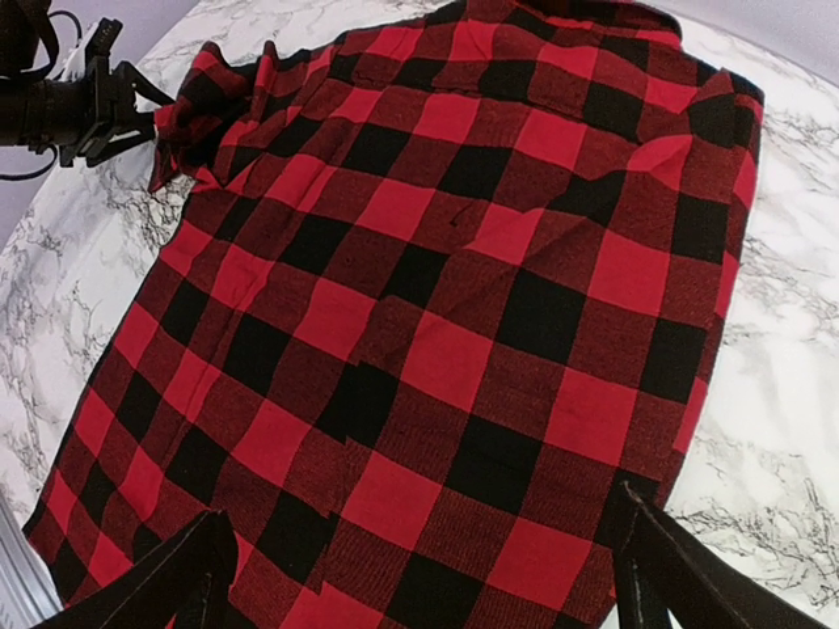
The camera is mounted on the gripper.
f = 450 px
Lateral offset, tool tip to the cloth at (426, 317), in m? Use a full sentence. To line the gripper up with the cloth at (426, 317), it needs to move 0.009 m right.
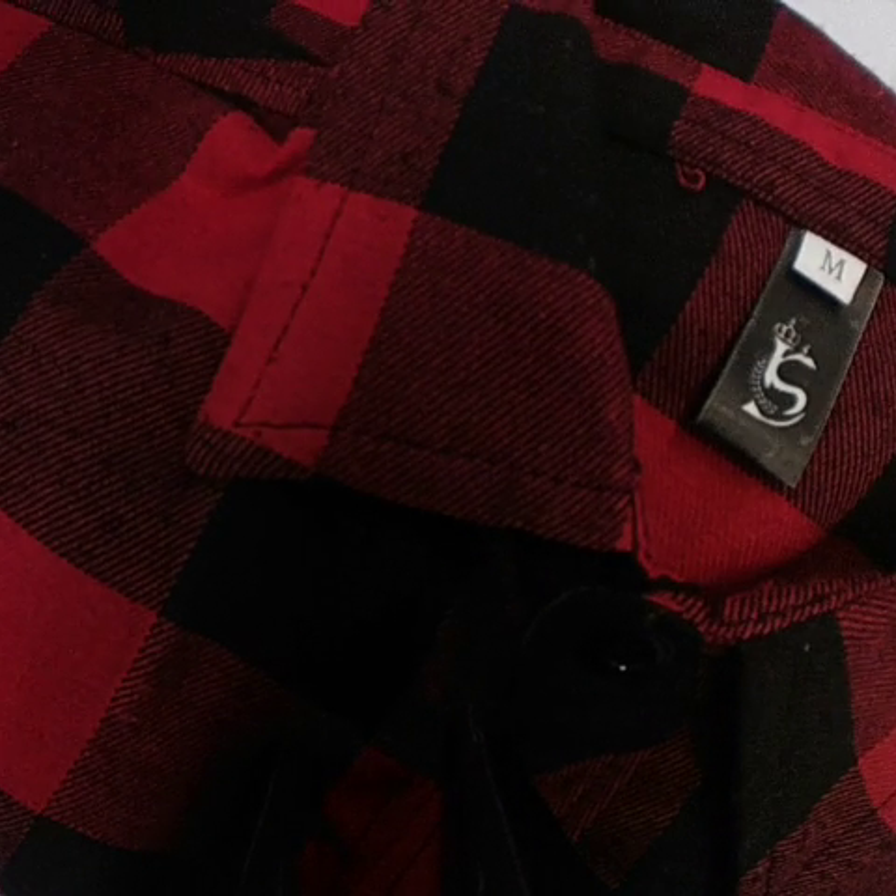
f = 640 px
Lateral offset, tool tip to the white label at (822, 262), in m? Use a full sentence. To line the gripper up with the white label at (822, 262), it needs to move 0.065 m right.
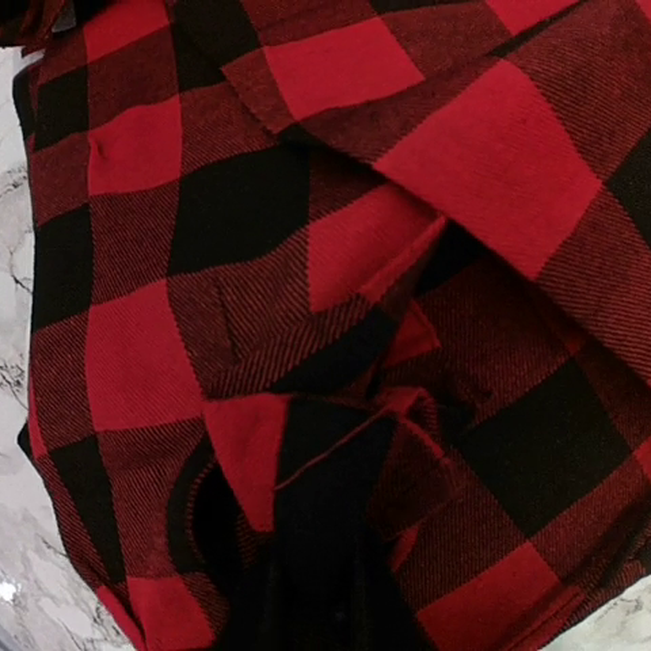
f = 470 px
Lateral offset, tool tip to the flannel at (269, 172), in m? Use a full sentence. To line the gripper up with the flannel at (269, 172), it needs to move 0.009 m left.
